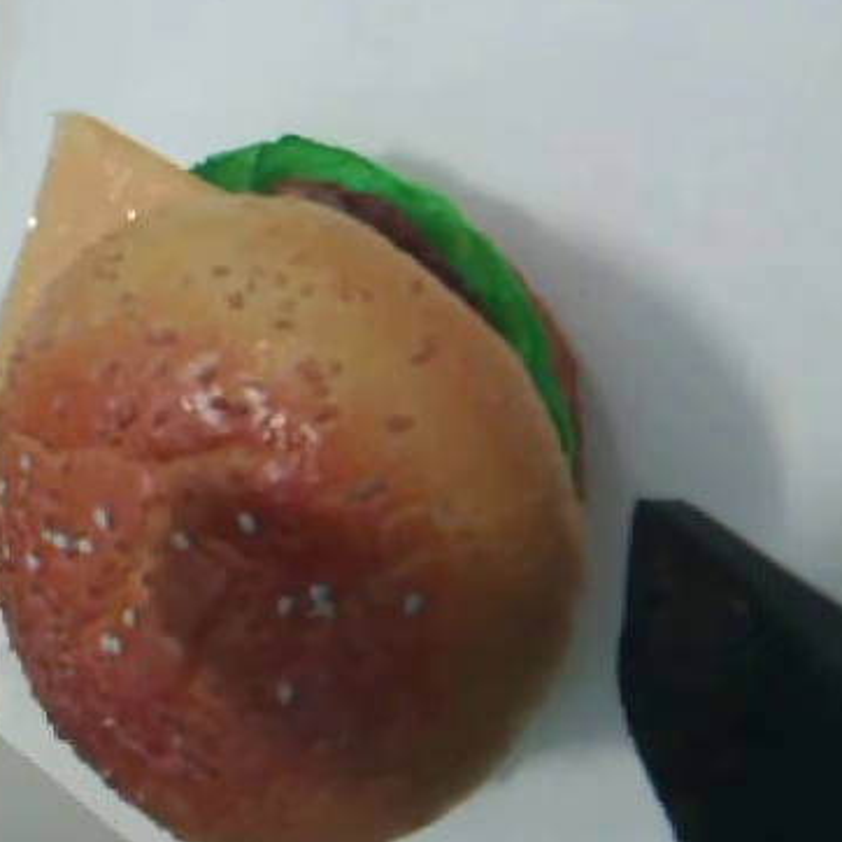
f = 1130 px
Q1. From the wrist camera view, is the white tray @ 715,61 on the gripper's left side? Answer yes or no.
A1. no

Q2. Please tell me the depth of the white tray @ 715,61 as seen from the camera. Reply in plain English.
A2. From where the picture was taken, the white tray @ 715,61 is about 184 mm away.

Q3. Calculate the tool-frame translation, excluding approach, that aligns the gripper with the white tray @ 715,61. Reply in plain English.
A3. The alignment correction needed for the white tray @ 715,61 in gripper coordinates is 67 mm to the right and 42 mm up.

